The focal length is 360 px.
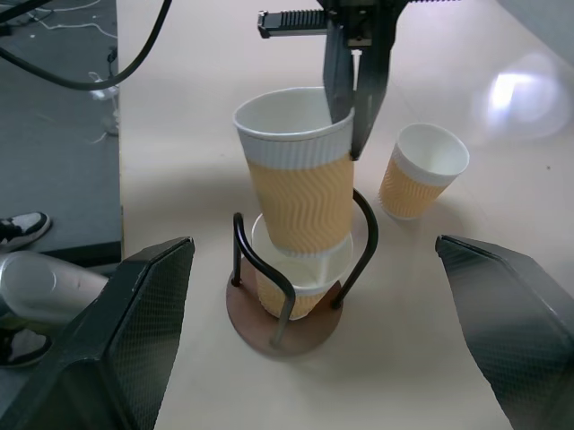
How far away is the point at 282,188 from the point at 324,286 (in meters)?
0.083

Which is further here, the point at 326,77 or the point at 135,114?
the point at 135,114

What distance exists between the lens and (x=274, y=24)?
0.195m

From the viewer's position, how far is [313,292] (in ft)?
0.785

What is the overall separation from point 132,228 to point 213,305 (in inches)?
4.57

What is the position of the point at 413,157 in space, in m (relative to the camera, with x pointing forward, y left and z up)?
(0.371, -0.137, 0.060)

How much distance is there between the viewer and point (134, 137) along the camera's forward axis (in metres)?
0.411

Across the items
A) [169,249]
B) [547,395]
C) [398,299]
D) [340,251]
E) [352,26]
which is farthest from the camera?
[398,299]

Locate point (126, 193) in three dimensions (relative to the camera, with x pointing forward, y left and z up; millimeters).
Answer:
(367, 163, 21)

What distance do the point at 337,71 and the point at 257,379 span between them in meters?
0.231

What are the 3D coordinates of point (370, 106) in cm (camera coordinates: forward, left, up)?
(17.4, -4.3, 5.3)

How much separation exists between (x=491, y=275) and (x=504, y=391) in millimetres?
24

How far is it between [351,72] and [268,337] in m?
0.215

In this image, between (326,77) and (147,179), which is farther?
(147,179)

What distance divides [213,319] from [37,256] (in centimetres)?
23.8

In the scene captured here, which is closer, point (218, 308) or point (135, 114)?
point (218, 308)

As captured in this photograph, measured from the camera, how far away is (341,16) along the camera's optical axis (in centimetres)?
17.1

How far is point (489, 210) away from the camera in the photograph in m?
0.407

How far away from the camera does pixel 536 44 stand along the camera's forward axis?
2.240 feet

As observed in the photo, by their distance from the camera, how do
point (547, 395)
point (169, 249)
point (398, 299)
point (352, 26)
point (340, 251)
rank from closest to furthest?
point (547, 395) → point (169, 249) → point (352, 26) → point (340, 251) → point (398, 299)

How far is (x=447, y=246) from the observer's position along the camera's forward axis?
97 millimetres

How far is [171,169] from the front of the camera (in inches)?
15.30

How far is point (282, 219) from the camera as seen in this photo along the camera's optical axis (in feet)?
0.665
